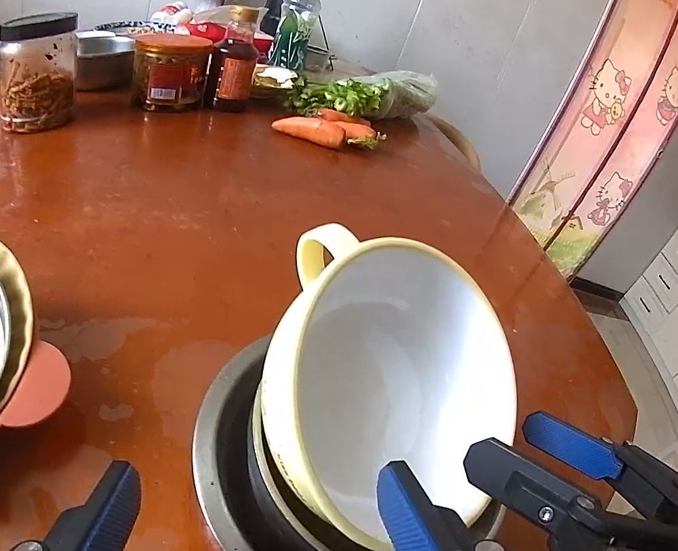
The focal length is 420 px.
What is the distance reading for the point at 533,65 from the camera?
53.74 inches

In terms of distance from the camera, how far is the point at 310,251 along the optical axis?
156 mm

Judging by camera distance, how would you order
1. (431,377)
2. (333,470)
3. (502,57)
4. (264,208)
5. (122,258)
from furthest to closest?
(502,57) → (264,208) → (122,258) → (431,377) → (333,470)

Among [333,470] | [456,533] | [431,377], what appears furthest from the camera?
[431,377]

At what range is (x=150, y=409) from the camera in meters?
0.188

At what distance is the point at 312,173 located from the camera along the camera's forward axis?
0.451 m

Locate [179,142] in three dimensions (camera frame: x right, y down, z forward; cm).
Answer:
(-16.7, -15.3, 42.0)

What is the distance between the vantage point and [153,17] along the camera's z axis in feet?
2.608

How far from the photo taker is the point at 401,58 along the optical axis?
50.37 inches

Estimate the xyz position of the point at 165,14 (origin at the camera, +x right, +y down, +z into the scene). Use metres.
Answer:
(-0.360, -0.644, 0.786)

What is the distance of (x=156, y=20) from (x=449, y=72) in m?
0.989

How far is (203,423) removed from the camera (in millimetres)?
148

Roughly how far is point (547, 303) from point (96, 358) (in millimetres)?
449

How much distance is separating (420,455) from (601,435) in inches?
10.52

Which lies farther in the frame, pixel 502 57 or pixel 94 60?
pixel 502 57

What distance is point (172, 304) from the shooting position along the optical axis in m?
0.245

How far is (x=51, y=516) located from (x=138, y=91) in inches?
19.76

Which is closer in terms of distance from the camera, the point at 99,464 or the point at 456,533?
the point at 456,533

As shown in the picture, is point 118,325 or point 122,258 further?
point 122,258

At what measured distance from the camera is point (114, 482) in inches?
3.33

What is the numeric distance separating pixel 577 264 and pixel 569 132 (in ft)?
3.182

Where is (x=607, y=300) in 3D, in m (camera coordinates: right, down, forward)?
(2.010, 0.071, 2.638)

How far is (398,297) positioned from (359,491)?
3.11 inches
